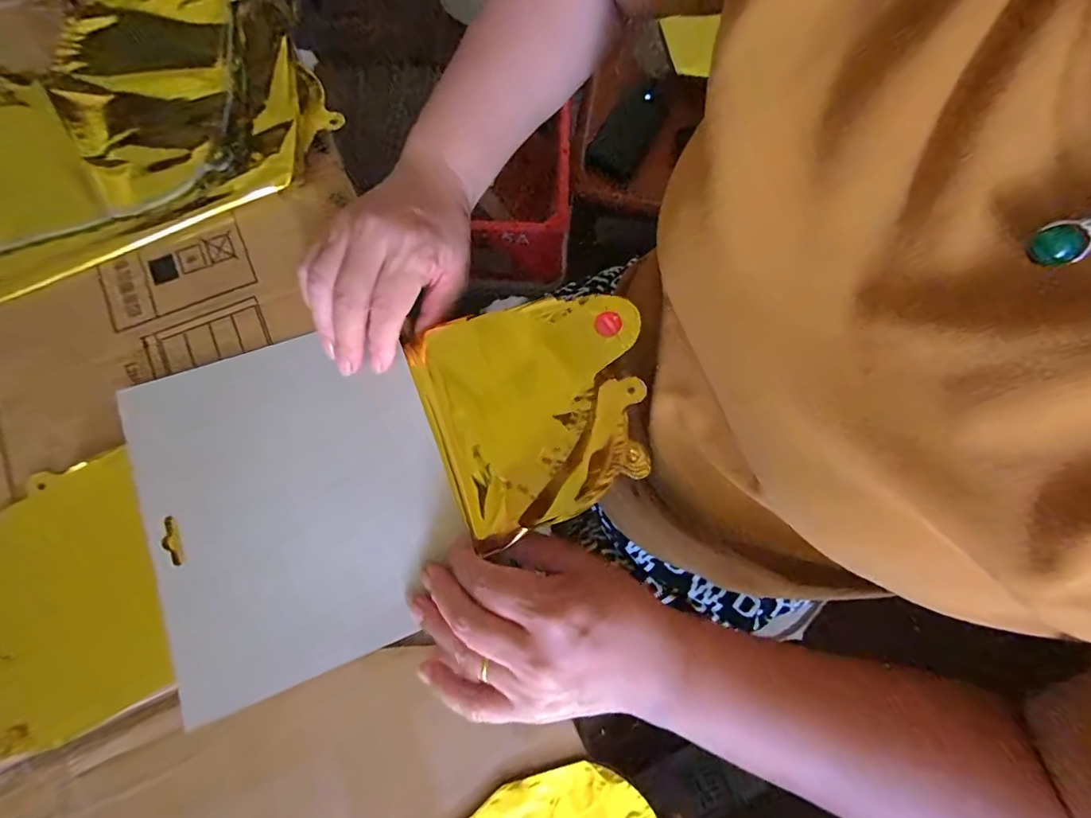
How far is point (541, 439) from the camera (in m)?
0.245
